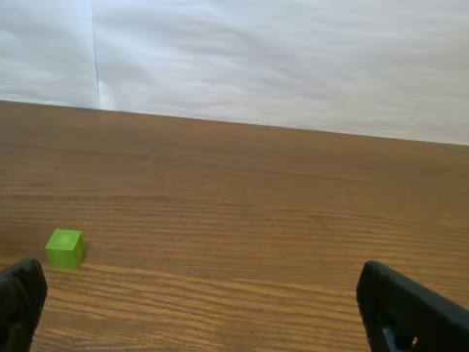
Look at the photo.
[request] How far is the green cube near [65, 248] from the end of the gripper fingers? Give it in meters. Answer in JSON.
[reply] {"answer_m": 0.234}
